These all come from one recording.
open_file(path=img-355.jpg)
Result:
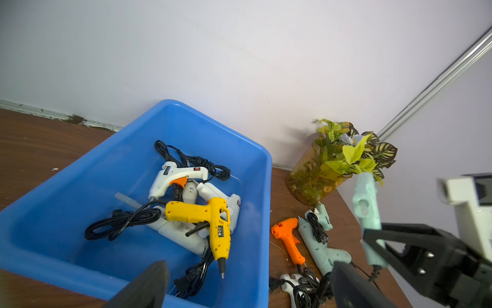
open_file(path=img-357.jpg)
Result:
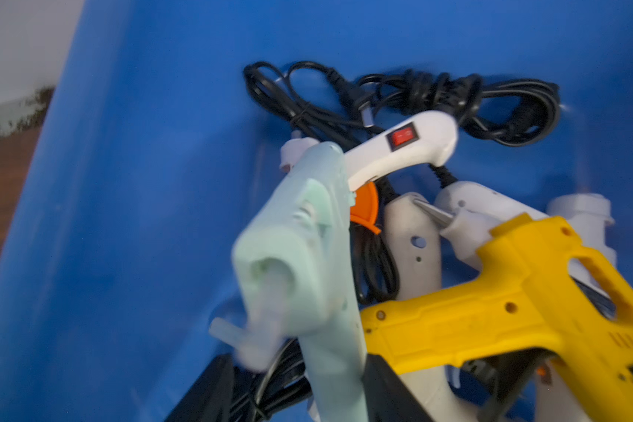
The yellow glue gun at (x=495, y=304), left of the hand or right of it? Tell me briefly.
right
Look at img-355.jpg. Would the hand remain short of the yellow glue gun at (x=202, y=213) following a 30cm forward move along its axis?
No.
